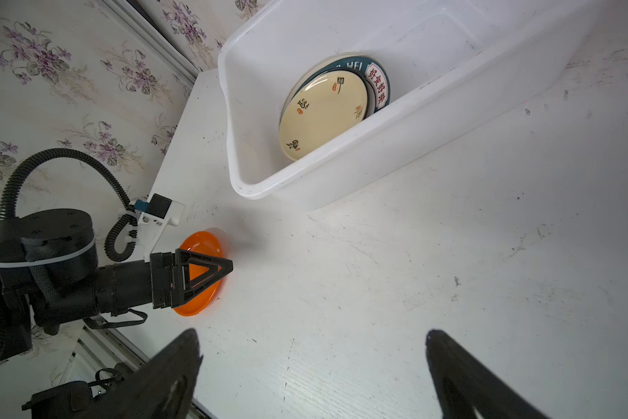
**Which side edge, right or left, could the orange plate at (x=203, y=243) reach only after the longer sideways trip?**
right

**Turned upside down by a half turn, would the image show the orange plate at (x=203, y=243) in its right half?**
yes

